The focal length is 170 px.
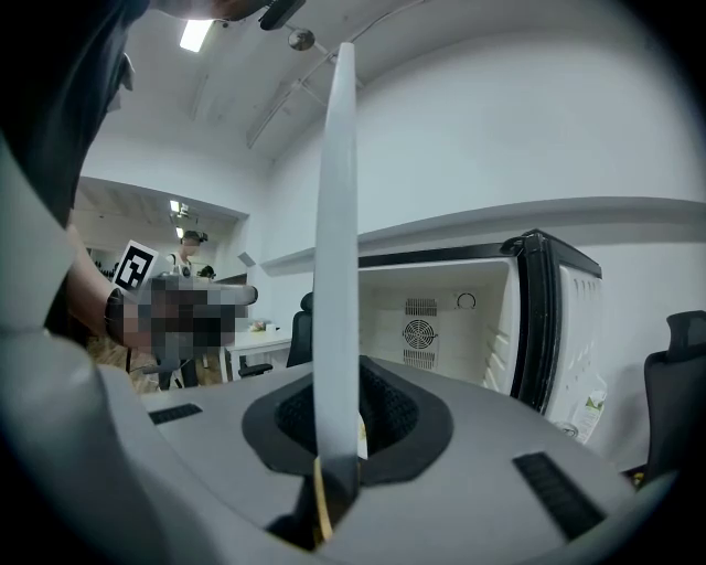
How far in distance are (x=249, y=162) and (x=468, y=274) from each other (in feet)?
9.093

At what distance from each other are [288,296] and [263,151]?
7.115 ft

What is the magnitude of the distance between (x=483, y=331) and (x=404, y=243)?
629 millimetres

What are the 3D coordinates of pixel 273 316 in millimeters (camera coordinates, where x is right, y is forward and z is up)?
(-877, 1685, -408)

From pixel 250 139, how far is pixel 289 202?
1396mm

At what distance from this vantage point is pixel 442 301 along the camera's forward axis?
412mm

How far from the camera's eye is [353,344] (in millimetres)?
68

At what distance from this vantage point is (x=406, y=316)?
18.19 inches

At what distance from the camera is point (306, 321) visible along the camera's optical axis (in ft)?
4.158

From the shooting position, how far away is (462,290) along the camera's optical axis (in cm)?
38.3

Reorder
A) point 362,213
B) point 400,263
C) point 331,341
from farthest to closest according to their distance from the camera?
point 362,213, point 400,263, point 331,341

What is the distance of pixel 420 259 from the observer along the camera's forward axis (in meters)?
0.256

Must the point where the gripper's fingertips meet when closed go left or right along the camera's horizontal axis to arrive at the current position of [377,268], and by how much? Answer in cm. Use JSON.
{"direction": "right", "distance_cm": 5.0}

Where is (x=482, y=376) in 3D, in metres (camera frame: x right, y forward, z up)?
(0.310, 0.309, -0.237)

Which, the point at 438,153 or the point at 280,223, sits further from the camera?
the point at 280,223

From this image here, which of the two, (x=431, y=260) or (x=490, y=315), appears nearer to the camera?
(x=431, y=260)

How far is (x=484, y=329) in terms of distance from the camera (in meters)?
0.332

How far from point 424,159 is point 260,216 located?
6.603 feet

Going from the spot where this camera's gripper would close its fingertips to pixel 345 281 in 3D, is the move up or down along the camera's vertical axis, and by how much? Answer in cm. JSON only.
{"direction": "up", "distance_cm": 5.2}

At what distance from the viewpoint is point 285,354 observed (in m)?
1.372

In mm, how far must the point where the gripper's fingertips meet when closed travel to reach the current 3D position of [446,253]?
216

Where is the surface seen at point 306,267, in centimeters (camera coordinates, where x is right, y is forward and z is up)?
(-40.7, 138.9, 9.4)

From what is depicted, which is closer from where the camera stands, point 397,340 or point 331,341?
point 331,341

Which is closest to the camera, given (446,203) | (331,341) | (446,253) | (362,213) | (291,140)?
(331,341)

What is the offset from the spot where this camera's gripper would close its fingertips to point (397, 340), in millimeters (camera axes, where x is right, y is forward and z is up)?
(137, 363, -131)

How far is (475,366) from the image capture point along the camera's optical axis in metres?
0.331

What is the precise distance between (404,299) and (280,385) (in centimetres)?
44.0
